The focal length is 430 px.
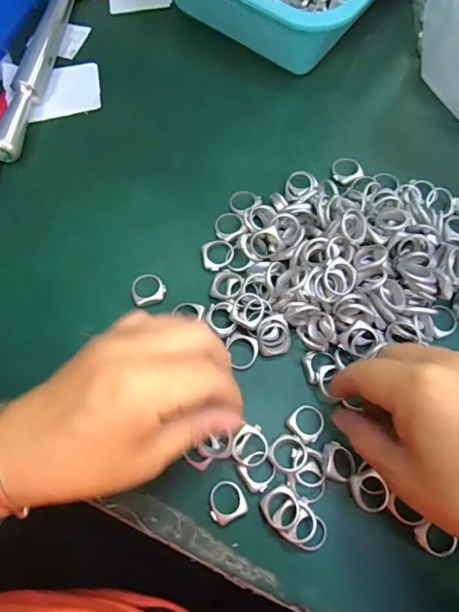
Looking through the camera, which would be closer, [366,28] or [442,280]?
[442,280]

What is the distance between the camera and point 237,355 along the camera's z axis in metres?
0.28

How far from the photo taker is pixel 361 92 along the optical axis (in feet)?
1.18

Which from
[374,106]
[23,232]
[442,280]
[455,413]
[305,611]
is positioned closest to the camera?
[455,413]

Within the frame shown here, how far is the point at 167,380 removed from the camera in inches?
7.64

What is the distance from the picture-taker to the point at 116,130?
1.143 feet

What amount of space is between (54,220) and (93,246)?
3.8 cm

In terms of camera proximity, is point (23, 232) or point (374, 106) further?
point (374, 106)

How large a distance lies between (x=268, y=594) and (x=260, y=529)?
0.107 feet

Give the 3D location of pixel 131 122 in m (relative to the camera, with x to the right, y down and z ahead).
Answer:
(-0.079, -0.149, 0.351)

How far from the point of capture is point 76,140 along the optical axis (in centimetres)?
34.5

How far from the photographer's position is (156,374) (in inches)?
7.62

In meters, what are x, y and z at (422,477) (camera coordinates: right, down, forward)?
(0.080, 0.071, 0.179)

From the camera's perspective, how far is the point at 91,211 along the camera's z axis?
32.4 cm

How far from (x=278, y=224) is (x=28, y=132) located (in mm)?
213

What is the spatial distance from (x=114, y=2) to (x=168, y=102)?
12.1 cm

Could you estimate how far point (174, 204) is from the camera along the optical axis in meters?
0.33

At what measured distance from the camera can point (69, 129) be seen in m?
0.35

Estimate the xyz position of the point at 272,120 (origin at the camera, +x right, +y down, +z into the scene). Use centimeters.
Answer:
(3.4, -15.0, 34.9)

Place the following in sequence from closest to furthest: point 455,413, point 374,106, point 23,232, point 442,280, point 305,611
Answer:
point 455,413
point 305,611
point 442,280
point 23,232
point 374,106

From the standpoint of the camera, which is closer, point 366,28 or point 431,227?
point 431,227

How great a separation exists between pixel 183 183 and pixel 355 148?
138mm

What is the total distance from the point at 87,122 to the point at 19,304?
159mm
